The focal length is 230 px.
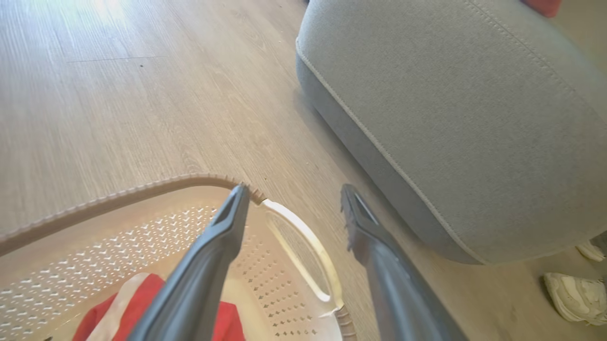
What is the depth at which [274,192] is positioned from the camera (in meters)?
0.407

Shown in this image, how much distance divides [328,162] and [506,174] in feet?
0.967

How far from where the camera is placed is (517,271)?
1.848 feet

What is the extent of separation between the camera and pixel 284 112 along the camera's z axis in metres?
0.532

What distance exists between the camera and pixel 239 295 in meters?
0.289

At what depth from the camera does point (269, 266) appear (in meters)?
0.248

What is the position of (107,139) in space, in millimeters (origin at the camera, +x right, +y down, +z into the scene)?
(-292, -36, 344)

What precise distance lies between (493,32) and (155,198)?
1.330 feet

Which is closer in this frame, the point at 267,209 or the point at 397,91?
the point at 267,209

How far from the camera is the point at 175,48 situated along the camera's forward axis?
1.671 ft

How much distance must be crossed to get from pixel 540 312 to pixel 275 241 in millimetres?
724

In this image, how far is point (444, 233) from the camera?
36.6cm

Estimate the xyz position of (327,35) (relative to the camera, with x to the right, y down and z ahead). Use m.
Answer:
(0.047, -0.227, 0.408)

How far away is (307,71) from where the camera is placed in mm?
478

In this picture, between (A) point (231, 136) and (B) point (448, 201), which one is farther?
(A) point (231, 136)

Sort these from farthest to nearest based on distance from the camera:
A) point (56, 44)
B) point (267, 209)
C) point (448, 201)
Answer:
point (56, 44) > point (448, 201) > point (267, 209)

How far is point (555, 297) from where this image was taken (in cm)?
53.5

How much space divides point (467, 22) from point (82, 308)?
1.749ft

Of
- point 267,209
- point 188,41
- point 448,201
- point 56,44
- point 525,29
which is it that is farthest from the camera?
point 188,41

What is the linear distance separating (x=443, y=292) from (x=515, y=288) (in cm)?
26.3

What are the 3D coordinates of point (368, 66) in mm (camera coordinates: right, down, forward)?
(108, -157, 372)

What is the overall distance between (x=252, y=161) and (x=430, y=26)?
340 millimetres

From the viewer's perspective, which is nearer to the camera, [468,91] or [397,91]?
[468,91]
